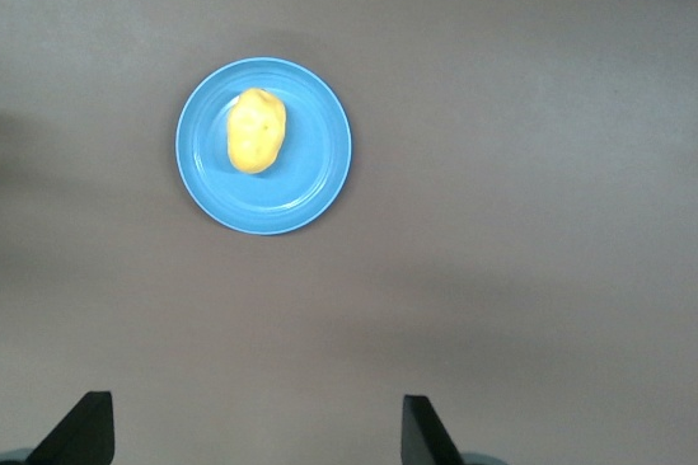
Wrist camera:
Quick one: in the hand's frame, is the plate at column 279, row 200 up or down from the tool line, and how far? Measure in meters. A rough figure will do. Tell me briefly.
Go 0.04 meters up.
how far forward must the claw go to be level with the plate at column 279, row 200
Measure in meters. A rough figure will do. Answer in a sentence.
Along the gripper's pointing direction, the plate at column 279, row 200 lies ahead of the fingertips by 0.44 meters.
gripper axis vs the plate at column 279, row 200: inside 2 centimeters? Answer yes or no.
No
